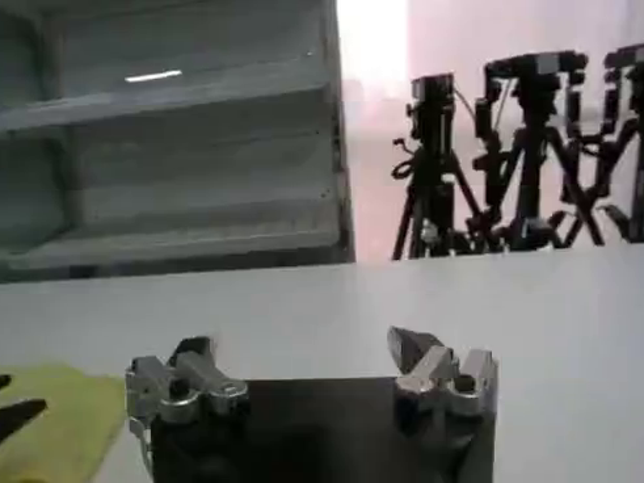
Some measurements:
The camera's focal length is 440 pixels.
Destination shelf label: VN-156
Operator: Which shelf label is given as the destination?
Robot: VN-156
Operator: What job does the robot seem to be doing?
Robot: It isn't clear, but the gripper is open over a table with a yellow-green item off to one side, and nothing is visibly being held.
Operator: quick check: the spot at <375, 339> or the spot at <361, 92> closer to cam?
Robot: The spot at <375, 339>.
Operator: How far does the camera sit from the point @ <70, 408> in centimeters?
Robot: 35.5 cm.
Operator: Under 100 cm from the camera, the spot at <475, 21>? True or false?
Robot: False.
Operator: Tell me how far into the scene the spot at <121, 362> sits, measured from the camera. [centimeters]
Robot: 42.4 cm.
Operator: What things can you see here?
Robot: I can see a white tabletop, a two-jawed gripper, a flat yellow-green item, a shelving unit, and black equipment on tripod-like stands.
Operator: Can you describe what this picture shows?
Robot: A gripper's open jaws hover at a white table with a yellow-green item at the lower left, with empty shelves and several black robot arms on stands in the background.
